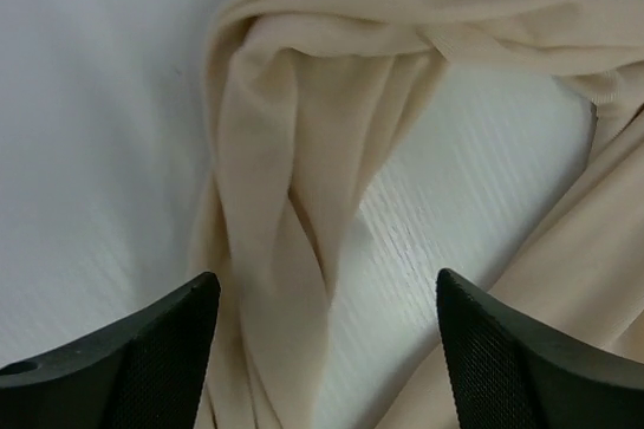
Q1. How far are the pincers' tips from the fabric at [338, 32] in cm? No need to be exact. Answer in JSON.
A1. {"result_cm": 8}

